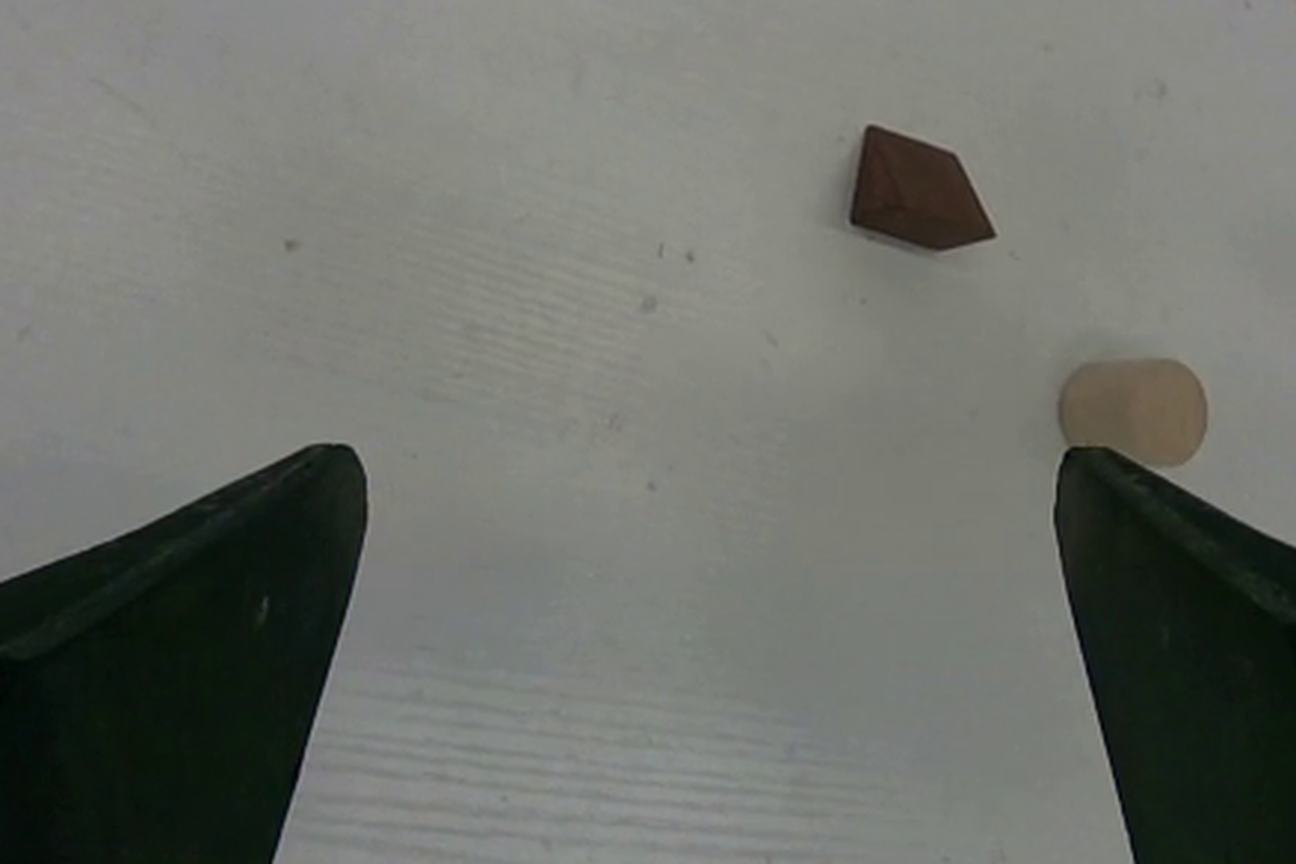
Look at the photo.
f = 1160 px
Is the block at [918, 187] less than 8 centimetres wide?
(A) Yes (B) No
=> (A)
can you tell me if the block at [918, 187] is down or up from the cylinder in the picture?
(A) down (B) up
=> (B)
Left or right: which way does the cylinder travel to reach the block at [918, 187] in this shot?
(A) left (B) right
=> (A)
